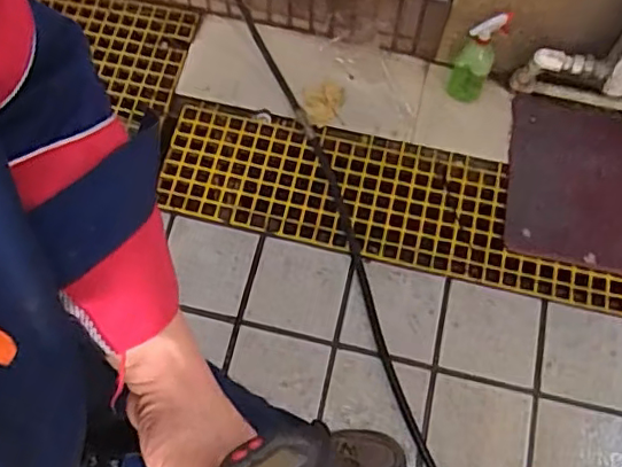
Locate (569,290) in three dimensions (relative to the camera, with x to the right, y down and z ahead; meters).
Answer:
(0.580, 0.128, 1.517)

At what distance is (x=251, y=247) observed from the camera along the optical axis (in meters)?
1.575

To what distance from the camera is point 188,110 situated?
171.6 centimetres

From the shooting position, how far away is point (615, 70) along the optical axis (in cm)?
142.5

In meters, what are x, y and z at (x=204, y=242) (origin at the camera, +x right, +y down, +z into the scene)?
(-0.251, 0.022, 1.572)

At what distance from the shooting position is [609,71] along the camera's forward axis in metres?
1.471

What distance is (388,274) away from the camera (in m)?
1.517

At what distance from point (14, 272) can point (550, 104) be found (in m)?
1.585

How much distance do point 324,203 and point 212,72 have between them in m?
0.474

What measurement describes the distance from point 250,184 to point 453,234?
19.56 inches

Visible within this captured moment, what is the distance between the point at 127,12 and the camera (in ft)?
6.100

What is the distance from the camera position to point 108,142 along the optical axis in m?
0.400

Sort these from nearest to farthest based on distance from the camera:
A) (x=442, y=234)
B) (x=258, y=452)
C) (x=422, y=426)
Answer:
(x=258, y=452) → (x=422, y=426) → (x=442, y=234)

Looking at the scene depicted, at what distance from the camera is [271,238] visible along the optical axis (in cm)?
157.1

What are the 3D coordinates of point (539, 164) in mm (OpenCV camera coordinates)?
(539, -163, 1590)

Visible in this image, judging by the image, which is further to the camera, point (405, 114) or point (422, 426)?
point (405, 114)

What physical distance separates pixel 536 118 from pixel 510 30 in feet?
0.755

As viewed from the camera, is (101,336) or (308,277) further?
(308,277)

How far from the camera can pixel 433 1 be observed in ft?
5.046

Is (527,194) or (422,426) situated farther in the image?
(527,194)

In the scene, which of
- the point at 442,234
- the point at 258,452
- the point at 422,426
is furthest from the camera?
the point at 442,234

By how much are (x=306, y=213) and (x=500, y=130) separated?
51.4 centimetres

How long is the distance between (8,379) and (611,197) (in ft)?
5.021
